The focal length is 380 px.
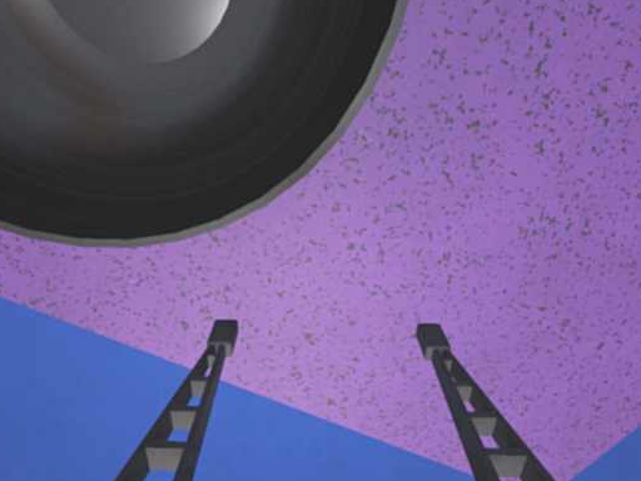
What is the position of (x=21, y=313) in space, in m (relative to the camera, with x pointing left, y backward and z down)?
(0.962, -1.210, 0.235)

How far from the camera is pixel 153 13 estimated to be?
13.6 centimetres

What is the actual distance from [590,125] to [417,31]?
9.0cm

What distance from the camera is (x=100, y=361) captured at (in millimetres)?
1317

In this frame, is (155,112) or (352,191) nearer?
(155,112)

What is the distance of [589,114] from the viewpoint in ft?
0.55

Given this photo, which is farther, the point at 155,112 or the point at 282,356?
the point at 282,356

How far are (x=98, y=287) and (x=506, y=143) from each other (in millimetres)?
211

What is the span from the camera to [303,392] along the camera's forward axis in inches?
9.33

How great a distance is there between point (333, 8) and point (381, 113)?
0.175 ft

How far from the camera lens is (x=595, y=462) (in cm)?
170.5

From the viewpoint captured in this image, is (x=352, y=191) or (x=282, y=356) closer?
(x=352, y=191)

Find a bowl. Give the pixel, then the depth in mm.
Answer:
(140, 63), 144 mm

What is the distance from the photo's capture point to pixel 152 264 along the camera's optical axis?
0.19m

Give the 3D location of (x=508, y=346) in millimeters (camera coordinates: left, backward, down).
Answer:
(-108, -228, 60)

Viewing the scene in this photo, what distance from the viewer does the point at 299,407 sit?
243mm

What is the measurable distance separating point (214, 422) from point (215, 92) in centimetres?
157.6

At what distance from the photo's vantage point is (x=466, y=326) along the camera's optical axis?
22.0 centimetres
